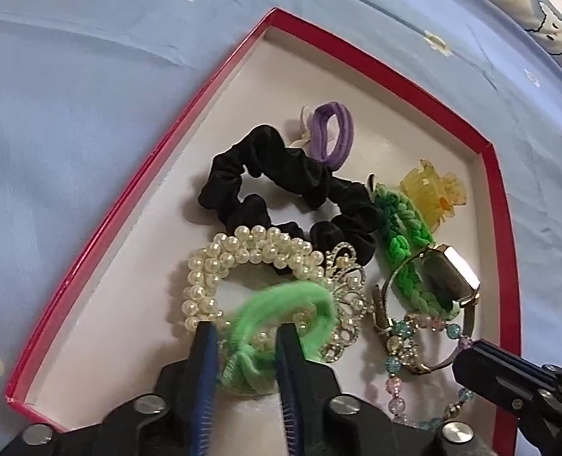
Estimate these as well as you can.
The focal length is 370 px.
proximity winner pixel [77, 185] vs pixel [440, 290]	pixel [77, 185]
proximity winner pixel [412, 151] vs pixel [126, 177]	pixel [126, 177]
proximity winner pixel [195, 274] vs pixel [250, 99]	pixel [195, 274]
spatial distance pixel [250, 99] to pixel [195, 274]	12.6 centimeters
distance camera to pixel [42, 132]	14.9 centimeters
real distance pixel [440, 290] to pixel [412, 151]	11.8 centimeters
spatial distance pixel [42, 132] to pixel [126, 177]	5.1 centimeters
